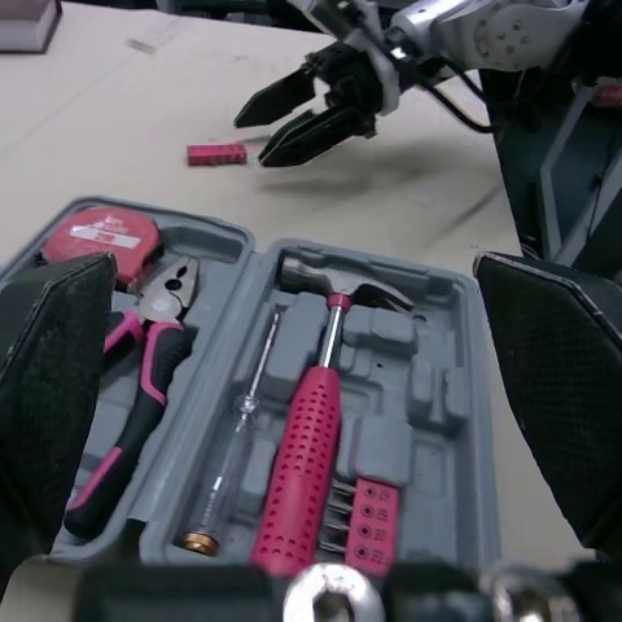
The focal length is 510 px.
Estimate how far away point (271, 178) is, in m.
0.41
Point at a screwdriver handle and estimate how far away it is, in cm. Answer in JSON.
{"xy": [284, 551], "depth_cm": 17.4}
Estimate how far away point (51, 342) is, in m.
0.07
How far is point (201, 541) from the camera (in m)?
0.18
